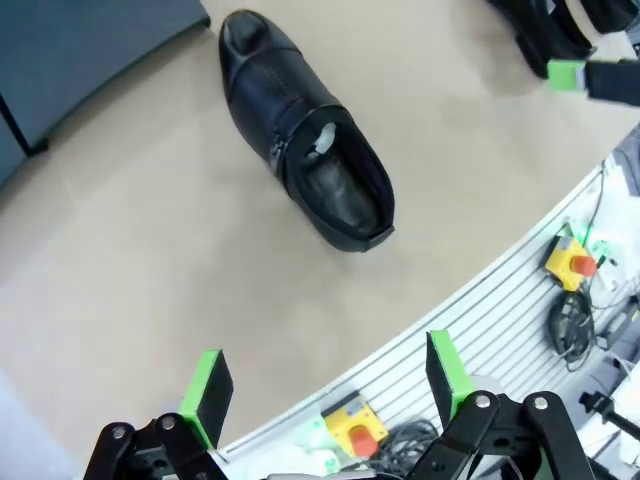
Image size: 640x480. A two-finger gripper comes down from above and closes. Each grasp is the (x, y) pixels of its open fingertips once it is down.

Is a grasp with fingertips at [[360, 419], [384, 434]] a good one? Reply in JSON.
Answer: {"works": false, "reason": "slips"}

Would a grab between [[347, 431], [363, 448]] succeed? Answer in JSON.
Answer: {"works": true}

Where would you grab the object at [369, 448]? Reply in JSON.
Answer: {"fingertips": [[335, 453], [380, 428]]}

